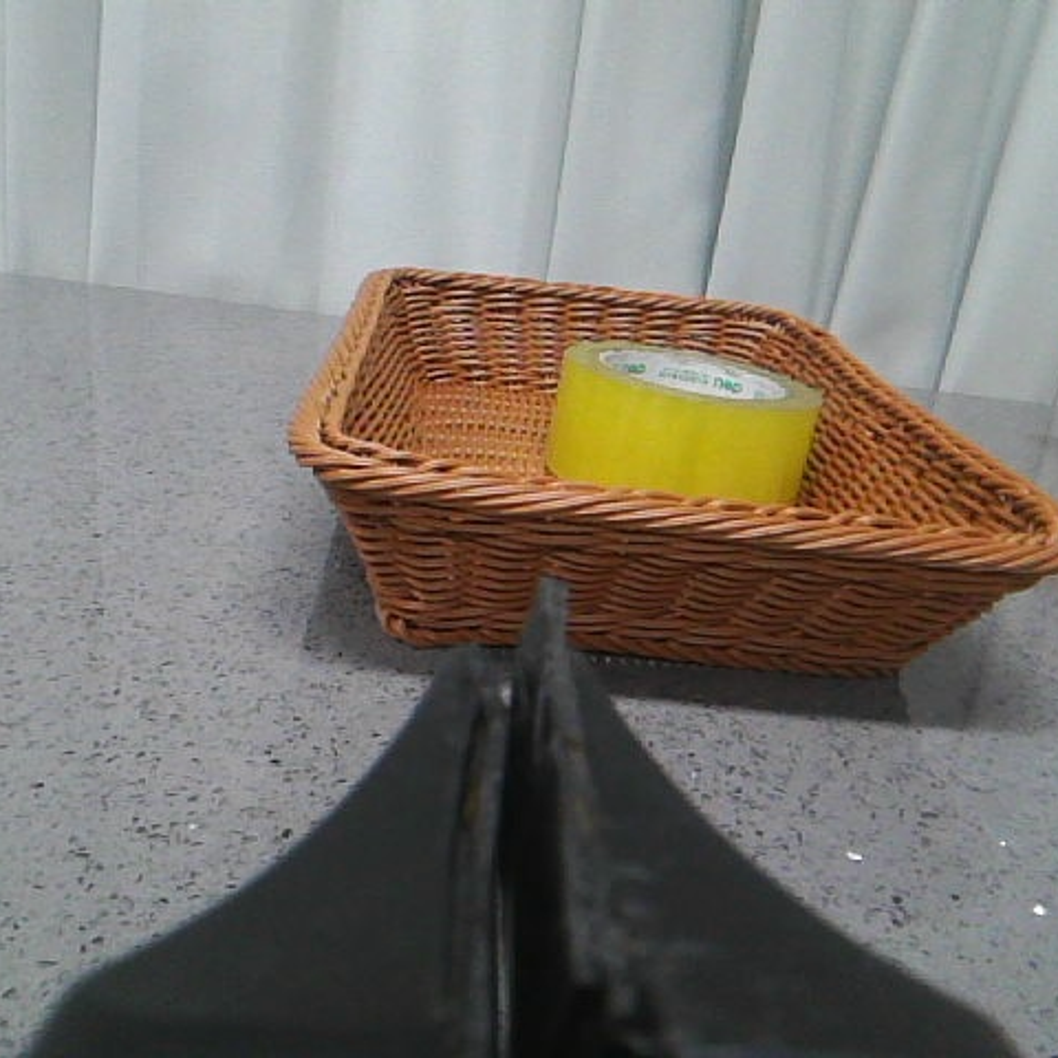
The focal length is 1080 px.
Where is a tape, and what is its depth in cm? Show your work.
Location: (646, 417)
Edges: (555, 405), (813, 440)
Apparent span = √((813 − 555)² + (440 − 405)²) = 260 px
Physical span ≈ 10.6 cm
Depth = focal length × physical span ÷ apparent span = 1080 × 10.6 ÷ 260 = 44.0 cm
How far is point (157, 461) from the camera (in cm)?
46.0
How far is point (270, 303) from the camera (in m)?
0.776
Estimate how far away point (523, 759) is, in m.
0.106
